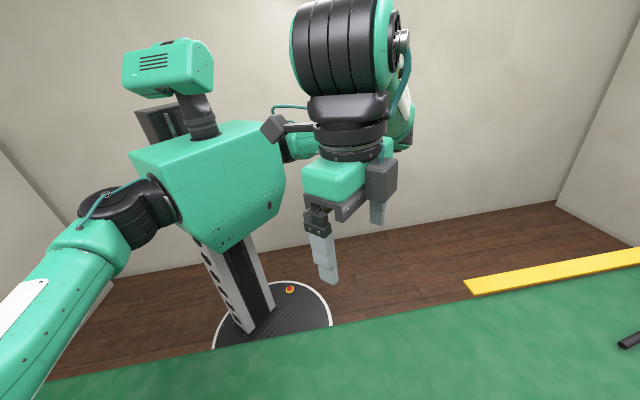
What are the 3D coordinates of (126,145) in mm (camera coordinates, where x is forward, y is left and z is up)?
(1465, 1187, 334)

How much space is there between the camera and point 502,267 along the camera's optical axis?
1599 millimetres

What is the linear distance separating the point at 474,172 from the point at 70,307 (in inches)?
88.04

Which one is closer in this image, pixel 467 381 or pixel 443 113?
pixel 467 381

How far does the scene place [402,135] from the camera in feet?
1.385

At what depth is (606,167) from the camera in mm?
1677

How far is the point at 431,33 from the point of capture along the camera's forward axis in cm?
136.9

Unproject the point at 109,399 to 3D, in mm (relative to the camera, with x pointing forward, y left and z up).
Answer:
(550, 485, -460)

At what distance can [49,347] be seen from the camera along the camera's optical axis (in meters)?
0.319

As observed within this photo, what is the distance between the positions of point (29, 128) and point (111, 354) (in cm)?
138.6

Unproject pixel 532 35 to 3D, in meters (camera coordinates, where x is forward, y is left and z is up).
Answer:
(1.440, -1.281, 0.992)

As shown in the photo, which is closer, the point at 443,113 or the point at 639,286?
the point at 639,286

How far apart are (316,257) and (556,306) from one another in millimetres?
732

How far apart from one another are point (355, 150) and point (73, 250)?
1.596 ft

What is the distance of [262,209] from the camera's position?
72.6cm

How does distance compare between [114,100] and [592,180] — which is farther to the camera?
[592,180]

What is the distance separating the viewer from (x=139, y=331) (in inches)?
59.95

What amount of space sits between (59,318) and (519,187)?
8.742ft

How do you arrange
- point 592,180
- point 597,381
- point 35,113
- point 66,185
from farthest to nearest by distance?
point 592,180
point 66,185
point 35,113
point 597,381

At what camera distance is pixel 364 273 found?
5.568 feet

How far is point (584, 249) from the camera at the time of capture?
64.62 inches

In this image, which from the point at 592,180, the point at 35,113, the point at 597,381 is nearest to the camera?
the point at 597,381

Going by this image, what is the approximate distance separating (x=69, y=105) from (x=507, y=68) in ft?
8.551
